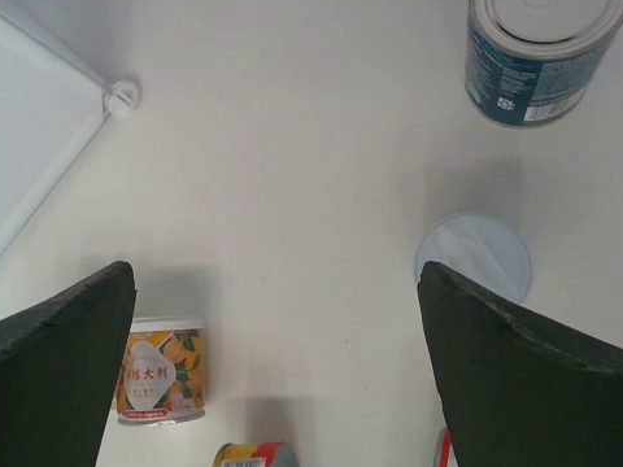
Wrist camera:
Depth of the spot at pixel (40, 107) from the viewer? Report lengths in cm. 40.9 cm
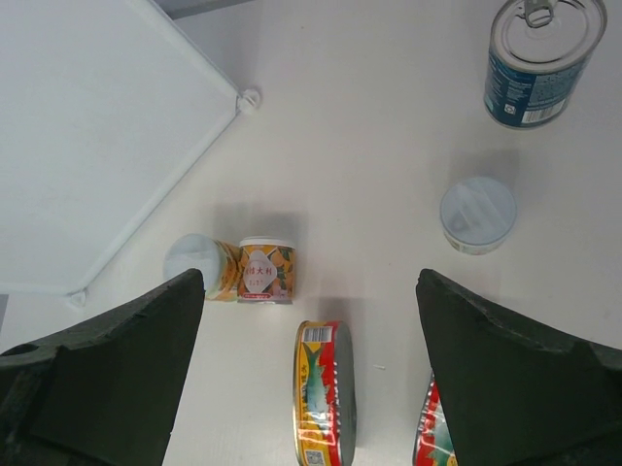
Depth of the spot at pixel (157, 239) from the viewer? Report lengths in cm. 56.0 cm
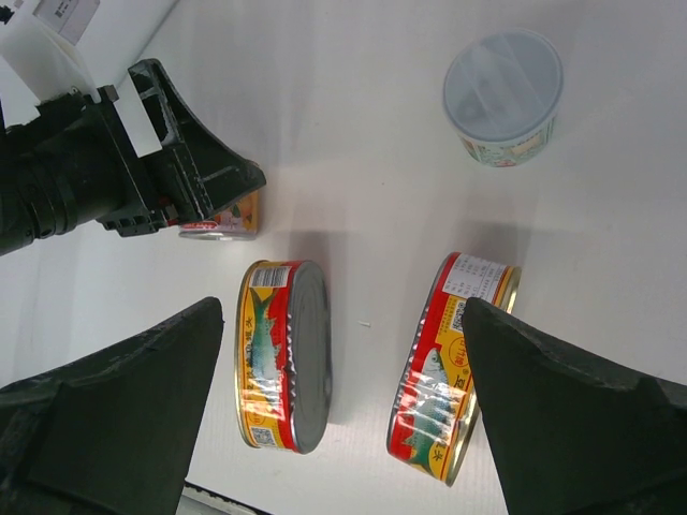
Depth of the spot at pixel (564, 336) from the viewer? Report lengths in cm. 28.3 cm
